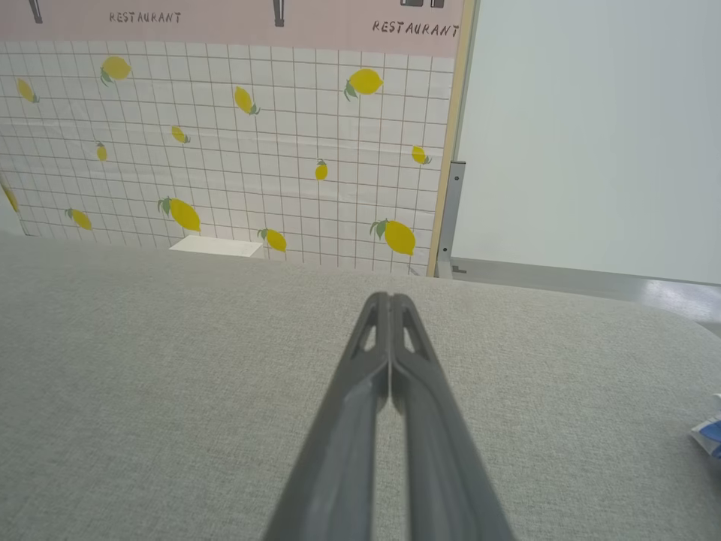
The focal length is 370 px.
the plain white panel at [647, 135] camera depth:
87.7 cm
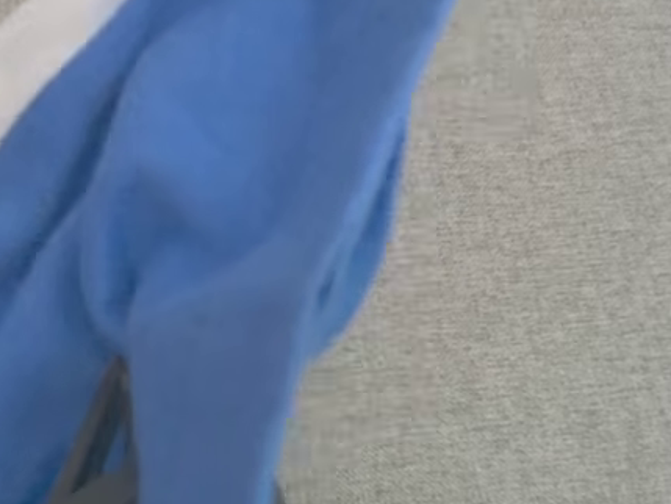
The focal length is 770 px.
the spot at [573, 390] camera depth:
18.0 cm
